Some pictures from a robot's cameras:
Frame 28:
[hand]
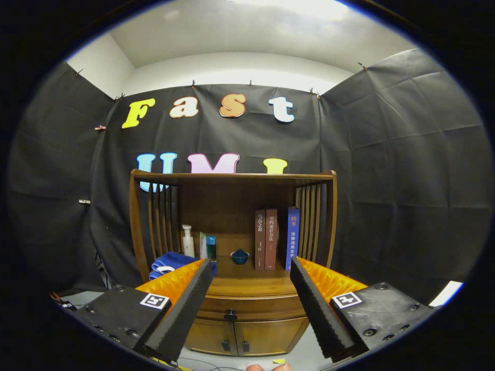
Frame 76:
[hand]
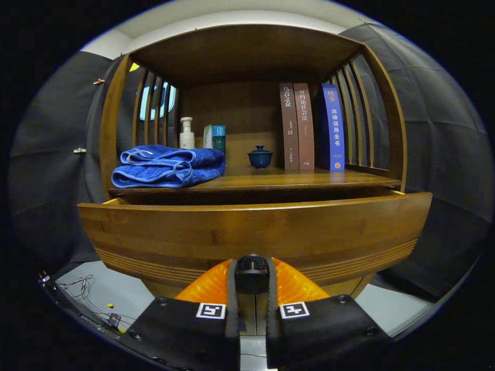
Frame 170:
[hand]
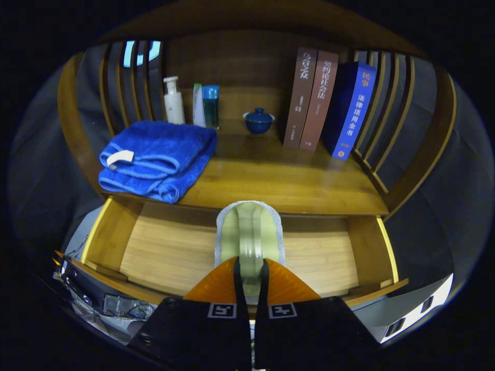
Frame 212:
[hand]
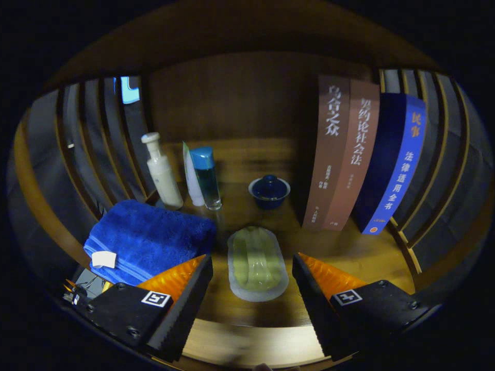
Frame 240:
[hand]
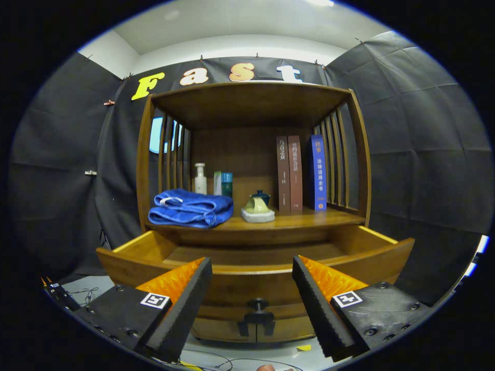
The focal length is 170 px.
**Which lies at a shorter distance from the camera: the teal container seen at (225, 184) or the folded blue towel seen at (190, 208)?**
The folded blue towel

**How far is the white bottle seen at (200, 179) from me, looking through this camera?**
~22.6 in

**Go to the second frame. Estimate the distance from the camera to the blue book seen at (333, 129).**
~13.9 in

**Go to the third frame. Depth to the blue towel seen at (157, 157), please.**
~8.6 in

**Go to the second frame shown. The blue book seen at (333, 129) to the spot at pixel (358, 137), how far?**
~2.7 in

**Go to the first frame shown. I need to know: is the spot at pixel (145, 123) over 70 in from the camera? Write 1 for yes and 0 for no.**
0

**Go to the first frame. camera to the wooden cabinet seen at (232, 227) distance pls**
~28.6 in

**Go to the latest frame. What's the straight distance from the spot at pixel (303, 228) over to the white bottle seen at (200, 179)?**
~15.5 in

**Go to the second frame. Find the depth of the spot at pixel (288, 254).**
~5.9 in

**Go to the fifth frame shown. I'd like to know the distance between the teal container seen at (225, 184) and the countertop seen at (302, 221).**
~12.0 in

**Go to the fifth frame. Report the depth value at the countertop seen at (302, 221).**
~14.4 in

